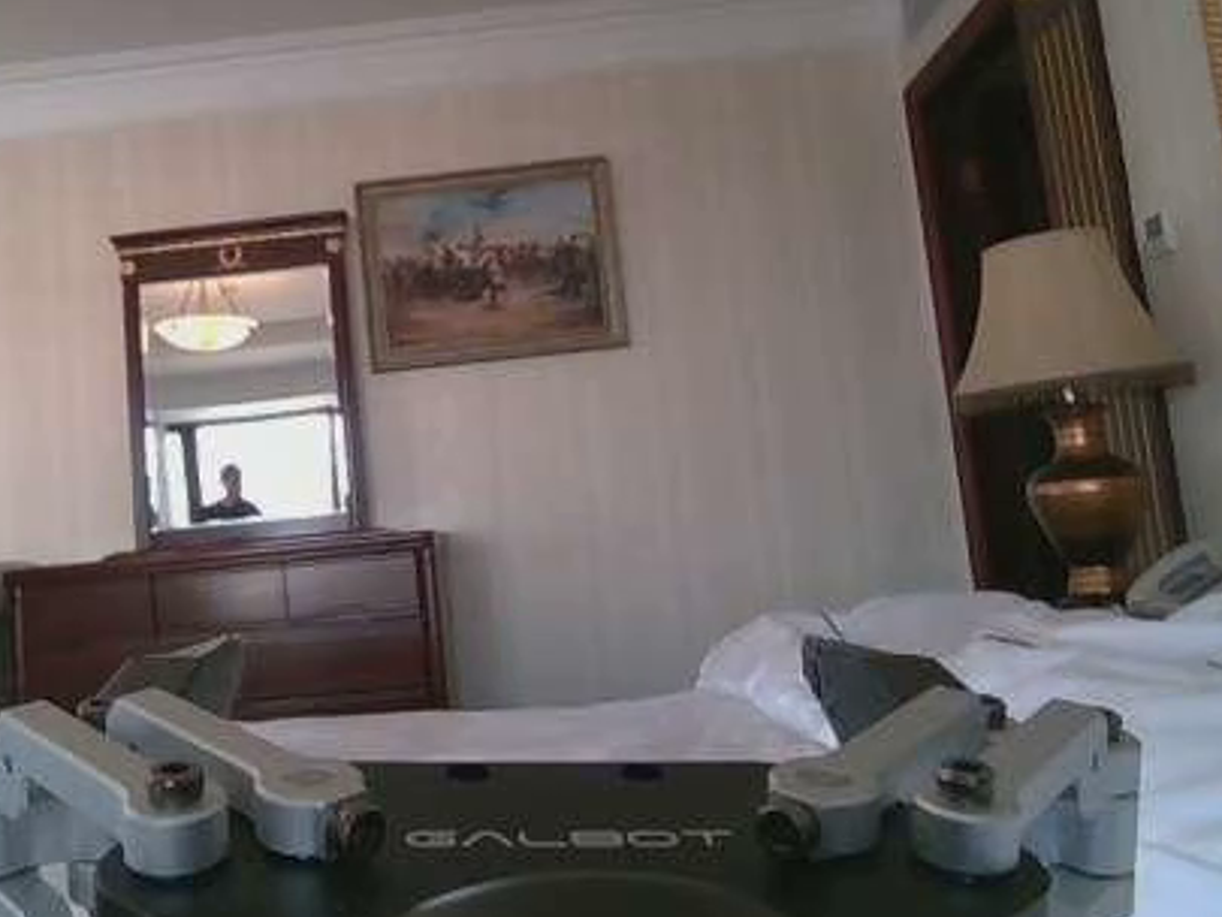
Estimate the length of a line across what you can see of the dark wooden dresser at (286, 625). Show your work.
Actual size ≈ 112.2 cm
Opposite edges: (16, 640), (438, 617)
Size in the image = √((438 - 16)² + (640 - 617)²) = 423 px
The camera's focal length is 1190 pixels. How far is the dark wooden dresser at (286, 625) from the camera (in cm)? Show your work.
Distance = focal length × actual size / size in the image = 1190 × 112.2 / 423 = 315.6 cm
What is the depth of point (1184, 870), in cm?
53.2
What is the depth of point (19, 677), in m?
3.111
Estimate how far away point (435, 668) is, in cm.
305.2
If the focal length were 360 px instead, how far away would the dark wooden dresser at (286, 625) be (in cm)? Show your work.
Distance = focal length × actual size / size in the image = 360 × 112.2 / 423 = 95.5 cm
